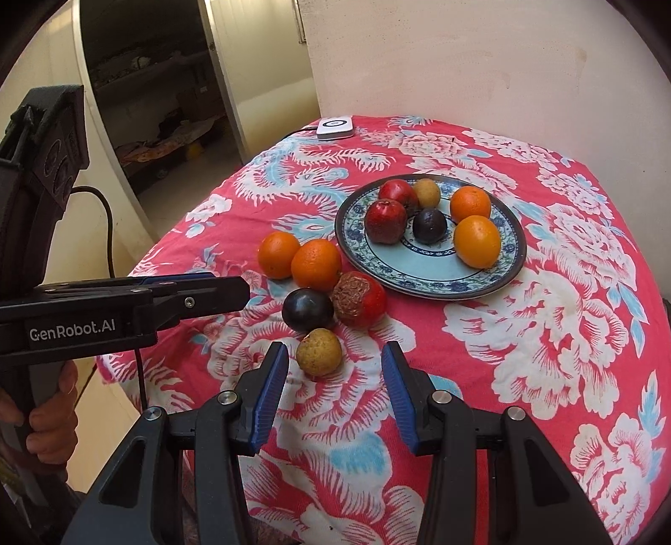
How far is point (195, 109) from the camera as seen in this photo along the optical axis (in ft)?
7.69

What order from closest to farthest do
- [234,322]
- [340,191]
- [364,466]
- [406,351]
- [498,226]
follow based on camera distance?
[364,466], [406,351], [234,322], [498,226], [340,191]

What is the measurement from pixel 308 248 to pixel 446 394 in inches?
4.42

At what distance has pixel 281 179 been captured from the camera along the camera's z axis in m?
0.30

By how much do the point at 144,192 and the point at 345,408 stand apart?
2.98 metres

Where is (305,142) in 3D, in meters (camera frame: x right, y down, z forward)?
(-0.050, -0.216, 0.391)

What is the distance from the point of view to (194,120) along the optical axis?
2464 millimetres

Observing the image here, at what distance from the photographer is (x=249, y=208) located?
0.873 feet

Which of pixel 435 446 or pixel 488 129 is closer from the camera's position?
pixel 435 446

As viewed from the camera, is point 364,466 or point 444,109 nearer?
point 364,466

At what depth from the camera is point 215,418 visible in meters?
0.06

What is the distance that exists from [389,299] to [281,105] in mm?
1792

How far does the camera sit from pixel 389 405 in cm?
11.3

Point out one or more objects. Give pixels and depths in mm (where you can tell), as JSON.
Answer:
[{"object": "dim doorway", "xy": [158, 94], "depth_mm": 2109}, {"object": "pale plastered wall", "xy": [483, 60]}]

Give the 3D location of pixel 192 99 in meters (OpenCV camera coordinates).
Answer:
(-1.703, -2.091, 2.251)

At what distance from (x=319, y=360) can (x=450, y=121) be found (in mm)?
473

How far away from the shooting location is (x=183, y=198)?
5.523ft

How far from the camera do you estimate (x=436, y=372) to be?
12.1 cm
